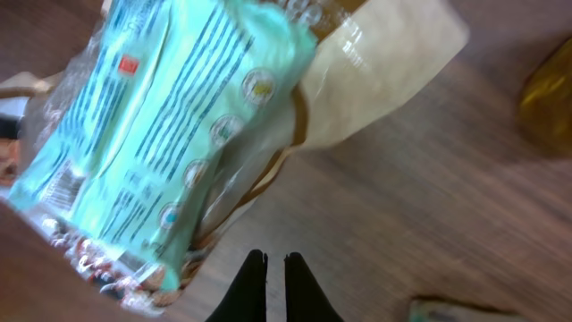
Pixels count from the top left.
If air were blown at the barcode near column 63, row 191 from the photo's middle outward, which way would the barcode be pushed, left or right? Left.
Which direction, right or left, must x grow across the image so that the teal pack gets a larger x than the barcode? Right.
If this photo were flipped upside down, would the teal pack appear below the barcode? Yes.
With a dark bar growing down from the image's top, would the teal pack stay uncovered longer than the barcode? No.
